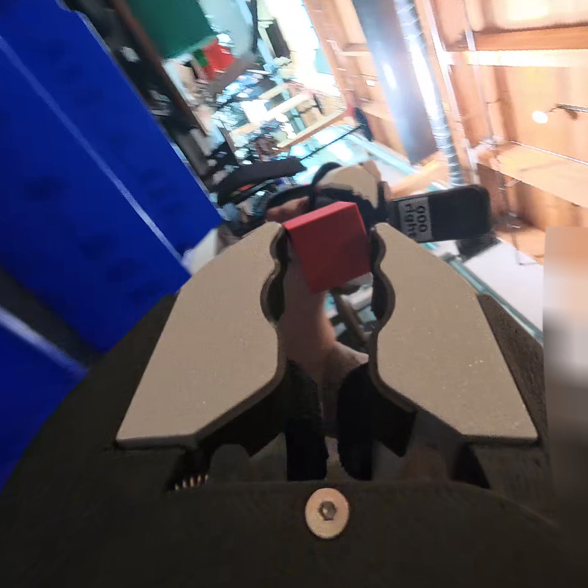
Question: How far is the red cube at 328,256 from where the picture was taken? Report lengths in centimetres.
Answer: Estimated at 13 centimetres.

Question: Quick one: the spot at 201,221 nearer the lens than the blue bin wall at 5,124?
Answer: No

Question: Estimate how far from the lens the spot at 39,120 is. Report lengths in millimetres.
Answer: That's 219 millimetres.

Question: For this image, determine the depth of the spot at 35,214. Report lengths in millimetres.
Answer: Roughly 251 millimetres from the viewpoint.

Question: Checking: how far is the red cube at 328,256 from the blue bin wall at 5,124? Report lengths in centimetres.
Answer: Approximately 21 centimetres.

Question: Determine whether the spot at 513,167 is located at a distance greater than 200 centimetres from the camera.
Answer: Yes

